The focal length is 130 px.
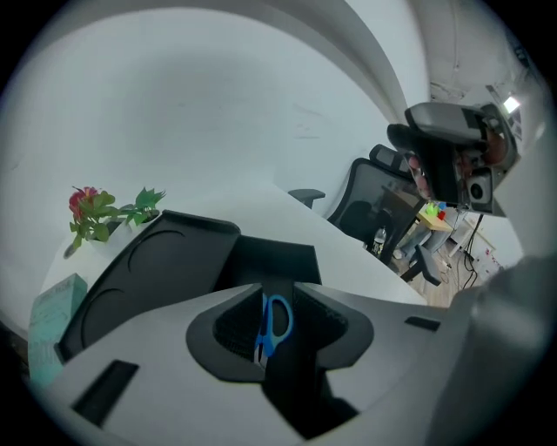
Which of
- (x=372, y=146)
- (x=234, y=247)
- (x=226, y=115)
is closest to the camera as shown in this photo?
(x=234, y=247)

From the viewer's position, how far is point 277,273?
0.197m

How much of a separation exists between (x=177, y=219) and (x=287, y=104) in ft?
1.553

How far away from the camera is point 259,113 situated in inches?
13.19

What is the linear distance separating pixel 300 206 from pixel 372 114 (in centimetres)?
90.6

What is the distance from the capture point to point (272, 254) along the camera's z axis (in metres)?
0.191

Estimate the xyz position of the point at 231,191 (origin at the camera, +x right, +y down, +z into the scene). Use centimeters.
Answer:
(-16.2, -10.3, 42.6)

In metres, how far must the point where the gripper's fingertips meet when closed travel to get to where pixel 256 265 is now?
0.098

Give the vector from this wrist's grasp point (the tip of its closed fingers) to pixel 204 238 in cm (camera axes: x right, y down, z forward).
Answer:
(-10.6, -3.1, 5.0)

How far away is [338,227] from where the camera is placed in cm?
84.7

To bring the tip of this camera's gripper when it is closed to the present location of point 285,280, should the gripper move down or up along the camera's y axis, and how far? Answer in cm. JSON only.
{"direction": "down", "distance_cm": 3.8}

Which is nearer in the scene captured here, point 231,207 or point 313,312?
point 313,312

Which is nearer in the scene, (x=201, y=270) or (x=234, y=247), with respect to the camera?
(x=201, y=270)

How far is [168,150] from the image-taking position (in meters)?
0.255

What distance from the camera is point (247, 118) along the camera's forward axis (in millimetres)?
325

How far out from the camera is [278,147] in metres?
0.443

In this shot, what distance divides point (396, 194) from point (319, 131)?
609 mm

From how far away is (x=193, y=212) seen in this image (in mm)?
318

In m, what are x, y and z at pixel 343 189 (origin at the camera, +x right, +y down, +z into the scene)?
(0.466, -0.230, 0.876)

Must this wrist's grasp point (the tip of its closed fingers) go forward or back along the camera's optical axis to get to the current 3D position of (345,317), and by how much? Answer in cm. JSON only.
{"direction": "back", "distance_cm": 5.8}

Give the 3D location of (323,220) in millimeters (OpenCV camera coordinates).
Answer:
(124, -2, 352)

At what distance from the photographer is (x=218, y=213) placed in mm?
321

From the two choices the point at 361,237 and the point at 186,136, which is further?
the point at 361,237

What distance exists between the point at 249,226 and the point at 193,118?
1.035 feet

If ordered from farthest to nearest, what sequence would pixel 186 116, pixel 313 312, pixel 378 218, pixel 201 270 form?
pixel 378 218 > pixel 186 116 > pixel 201 270 > pixel 313 312

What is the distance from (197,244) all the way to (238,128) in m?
0.354

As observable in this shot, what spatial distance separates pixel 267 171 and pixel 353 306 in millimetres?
488
